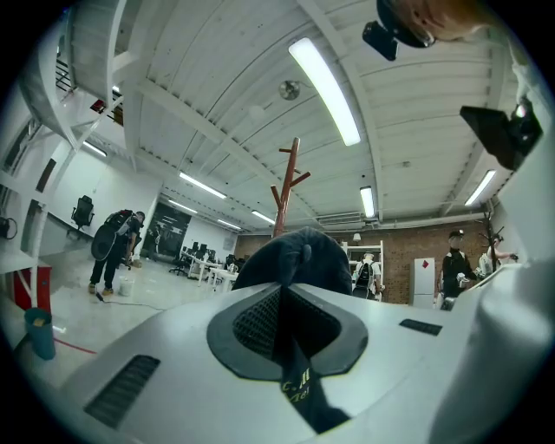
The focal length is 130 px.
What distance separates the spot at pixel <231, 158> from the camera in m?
2.23 m

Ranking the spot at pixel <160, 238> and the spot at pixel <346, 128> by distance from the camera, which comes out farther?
The spot at pixel <160, 238>

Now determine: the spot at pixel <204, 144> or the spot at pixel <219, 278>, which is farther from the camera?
The spot at pixel <219, 278>

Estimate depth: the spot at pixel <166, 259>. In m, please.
3.95 m

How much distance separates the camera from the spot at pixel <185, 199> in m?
4.17 m

